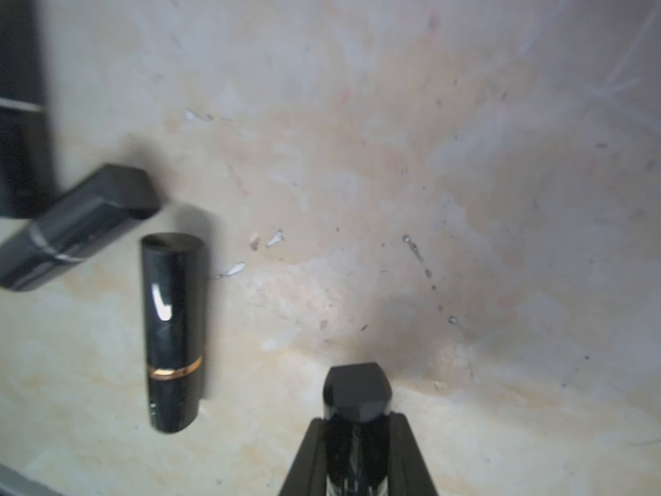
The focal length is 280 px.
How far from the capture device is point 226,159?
0.326 ft

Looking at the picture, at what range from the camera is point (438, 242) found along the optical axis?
88 mm

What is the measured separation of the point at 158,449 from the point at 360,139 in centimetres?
18.1

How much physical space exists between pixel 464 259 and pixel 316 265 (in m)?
0.051

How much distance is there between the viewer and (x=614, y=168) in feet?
0.234

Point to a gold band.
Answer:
(174,373)

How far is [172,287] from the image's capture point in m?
0.100

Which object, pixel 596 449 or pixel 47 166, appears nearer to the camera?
pixel 596 449

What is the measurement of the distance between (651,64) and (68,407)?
0.273 meters

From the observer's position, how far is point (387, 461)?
7.2 cm

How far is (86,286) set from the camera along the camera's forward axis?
0.430 ft

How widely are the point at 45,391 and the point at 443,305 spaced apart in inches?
8.44

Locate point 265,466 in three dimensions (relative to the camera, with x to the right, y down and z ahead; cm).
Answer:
(-3.2, 10.2, 13.6)

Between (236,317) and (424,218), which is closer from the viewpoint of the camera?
(424,218)

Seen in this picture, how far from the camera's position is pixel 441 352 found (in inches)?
3.84

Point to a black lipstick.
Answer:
[357, 391]

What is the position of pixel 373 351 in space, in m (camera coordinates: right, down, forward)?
(0.017, 0.038, 0.104)

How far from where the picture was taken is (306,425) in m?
0.122
